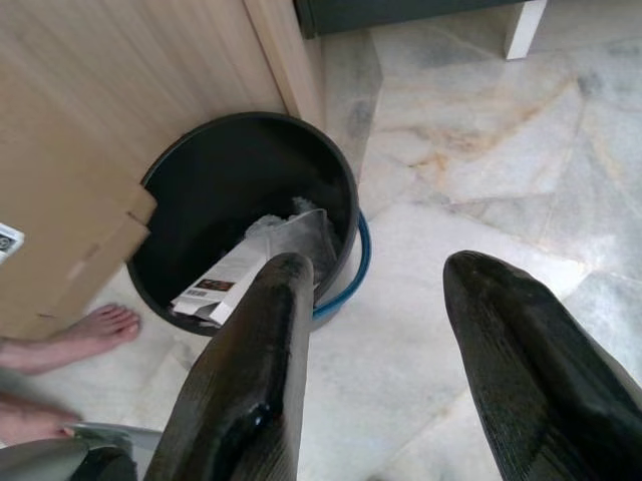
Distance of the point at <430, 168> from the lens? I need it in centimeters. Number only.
76.3
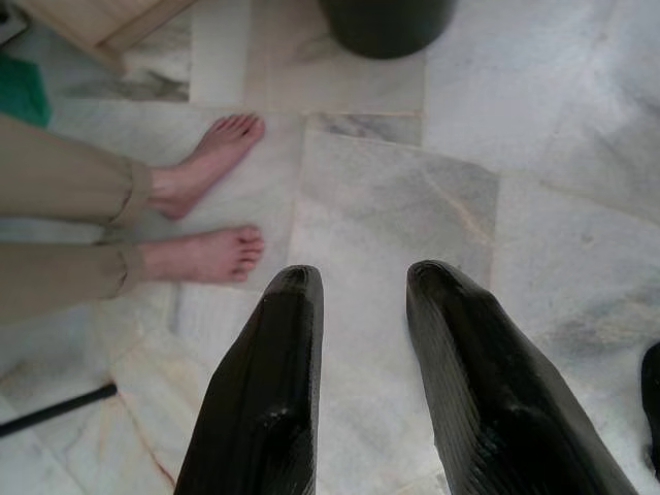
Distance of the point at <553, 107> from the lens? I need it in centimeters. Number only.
64.7
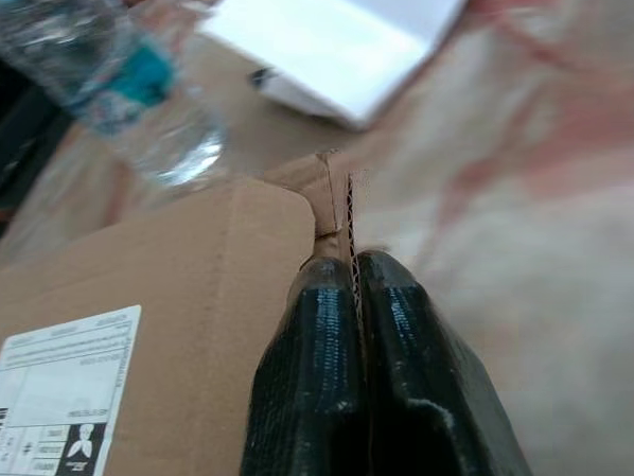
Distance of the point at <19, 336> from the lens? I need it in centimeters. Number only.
15.4
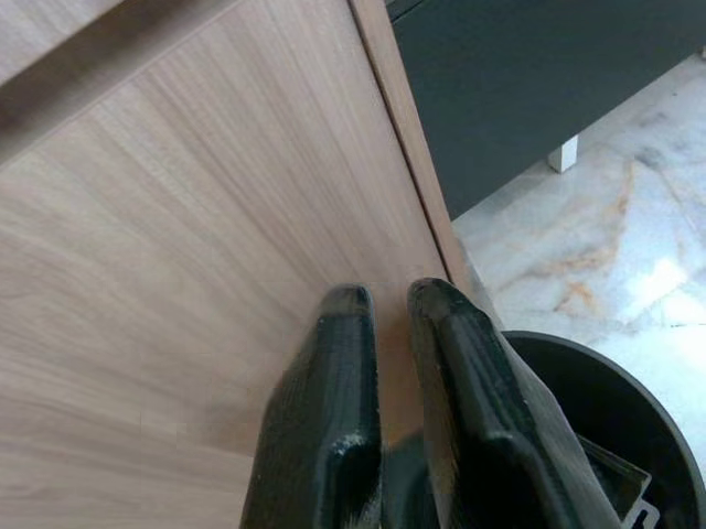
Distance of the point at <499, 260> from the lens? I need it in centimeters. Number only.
85.1
